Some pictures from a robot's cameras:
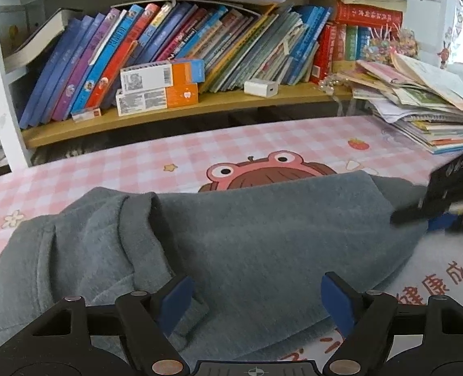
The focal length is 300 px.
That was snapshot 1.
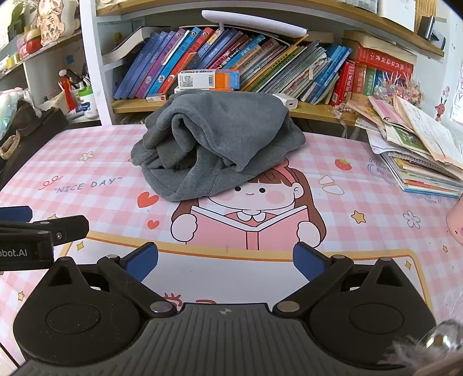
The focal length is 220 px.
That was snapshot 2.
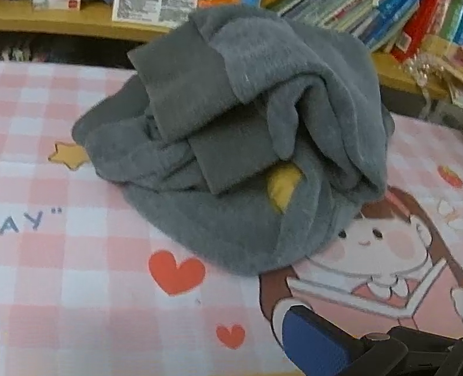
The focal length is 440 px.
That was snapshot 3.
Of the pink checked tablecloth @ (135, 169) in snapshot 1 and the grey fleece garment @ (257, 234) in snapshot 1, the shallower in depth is the grey fleece garment.
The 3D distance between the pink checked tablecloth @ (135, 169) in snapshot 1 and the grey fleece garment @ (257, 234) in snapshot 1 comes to 231 mm.
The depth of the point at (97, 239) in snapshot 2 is 252 mm.
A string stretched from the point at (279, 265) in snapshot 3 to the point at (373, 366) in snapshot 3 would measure 178 mm.
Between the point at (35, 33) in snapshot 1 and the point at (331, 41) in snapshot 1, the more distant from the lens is the point at (331, 41) in snapshot 1.
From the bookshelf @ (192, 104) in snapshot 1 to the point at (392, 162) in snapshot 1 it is 352 mm.
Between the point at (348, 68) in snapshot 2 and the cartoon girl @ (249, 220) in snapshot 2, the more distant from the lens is the point at (348, 68) in snapshot 2.
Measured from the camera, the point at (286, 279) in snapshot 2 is 217 mm away.
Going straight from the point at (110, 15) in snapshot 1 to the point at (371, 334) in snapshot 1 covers 576 mm.
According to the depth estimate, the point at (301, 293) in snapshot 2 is 63 mm from the camera.
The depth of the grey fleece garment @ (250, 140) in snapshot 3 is 266 mm.
